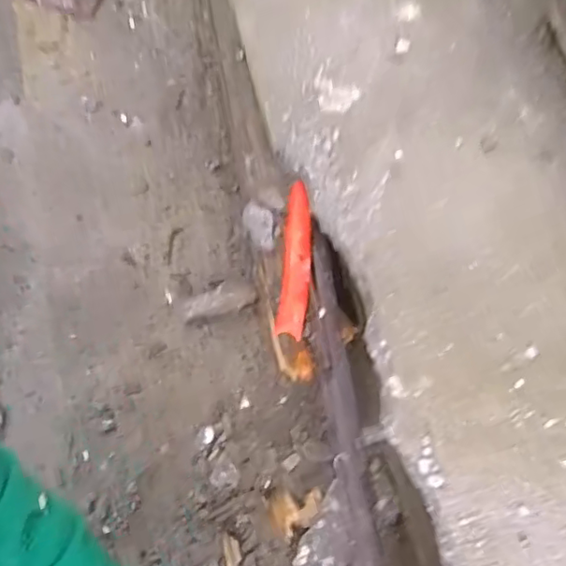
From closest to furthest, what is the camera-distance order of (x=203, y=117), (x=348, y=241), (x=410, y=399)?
(x=410, y=399) < (x=348, y=241) < (x=203, y=117)

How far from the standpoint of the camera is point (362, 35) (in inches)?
21.43

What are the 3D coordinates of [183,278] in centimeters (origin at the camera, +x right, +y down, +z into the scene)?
(-10.0, -0.5, 59.5)

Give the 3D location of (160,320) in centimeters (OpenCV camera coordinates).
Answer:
(-11.9, 3.6, 57.2)

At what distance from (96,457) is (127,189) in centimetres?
27.6

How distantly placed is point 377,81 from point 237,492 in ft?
1.232

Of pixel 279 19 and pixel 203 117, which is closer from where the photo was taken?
pixel 279 19

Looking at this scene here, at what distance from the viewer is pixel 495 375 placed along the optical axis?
417mm

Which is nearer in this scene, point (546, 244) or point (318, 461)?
point (546, 244)

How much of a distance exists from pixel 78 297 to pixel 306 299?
0.253 metres

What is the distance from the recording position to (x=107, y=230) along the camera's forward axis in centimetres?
60.4

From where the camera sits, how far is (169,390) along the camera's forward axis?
545 millimetres

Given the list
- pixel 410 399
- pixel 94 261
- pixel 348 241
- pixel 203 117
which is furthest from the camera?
pixel 203 117

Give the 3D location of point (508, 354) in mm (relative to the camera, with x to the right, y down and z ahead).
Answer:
(160, 51, 424)

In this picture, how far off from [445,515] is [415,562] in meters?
0.123

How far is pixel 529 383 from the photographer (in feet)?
1.360

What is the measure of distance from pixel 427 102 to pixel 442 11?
0.115 m

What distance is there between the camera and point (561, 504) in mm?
384

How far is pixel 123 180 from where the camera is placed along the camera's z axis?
63.0 centimetres

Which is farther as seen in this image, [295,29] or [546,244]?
[295,29]

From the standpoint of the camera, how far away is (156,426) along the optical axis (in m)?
0.529

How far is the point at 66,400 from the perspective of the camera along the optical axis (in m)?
0.532

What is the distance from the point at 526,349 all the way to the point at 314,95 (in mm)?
265
